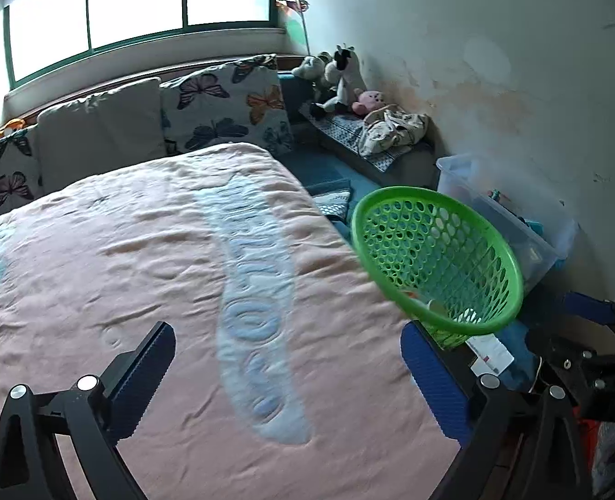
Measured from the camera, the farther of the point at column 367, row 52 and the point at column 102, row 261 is the point at column 367, row 52.
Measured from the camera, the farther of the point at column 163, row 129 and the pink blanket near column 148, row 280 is the point at column 163, row 129.
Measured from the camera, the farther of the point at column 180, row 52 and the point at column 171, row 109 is the point at column 180, row 52.
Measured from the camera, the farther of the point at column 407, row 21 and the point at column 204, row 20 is the point at column 204, row 20.
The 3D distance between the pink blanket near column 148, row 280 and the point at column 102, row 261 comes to 85 millimetres.
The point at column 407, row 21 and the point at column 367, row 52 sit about 302 millimetres from each other.
